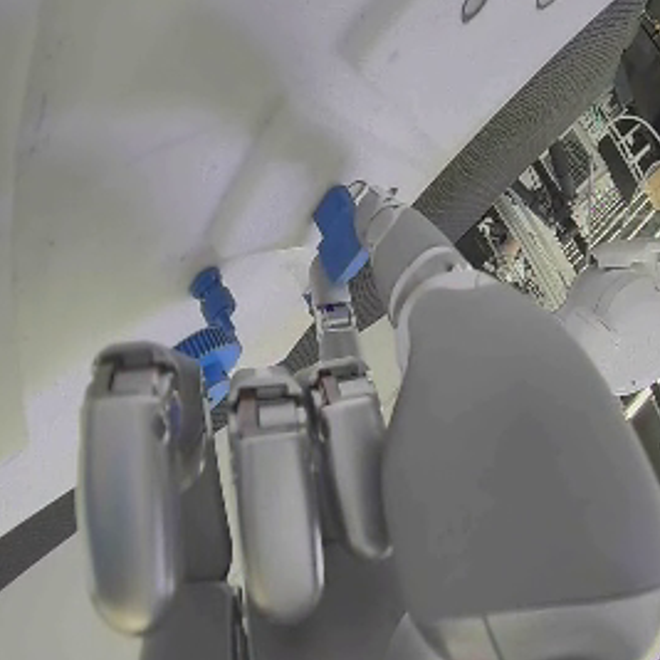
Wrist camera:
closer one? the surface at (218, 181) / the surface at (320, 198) surface at (218, 181)
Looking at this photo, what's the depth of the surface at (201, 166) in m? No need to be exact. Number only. 0.09
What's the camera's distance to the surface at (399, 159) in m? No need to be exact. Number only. 0.16
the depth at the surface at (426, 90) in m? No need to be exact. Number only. 0.12
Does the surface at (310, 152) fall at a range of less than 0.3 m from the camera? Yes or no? yes
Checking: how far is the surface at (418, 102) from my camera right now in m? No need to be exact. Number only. 0.13
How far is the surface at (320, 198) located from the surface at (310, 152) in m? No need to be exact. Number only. 0.03
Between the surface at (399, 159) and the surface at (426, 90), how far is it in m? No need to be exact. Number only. 0.04
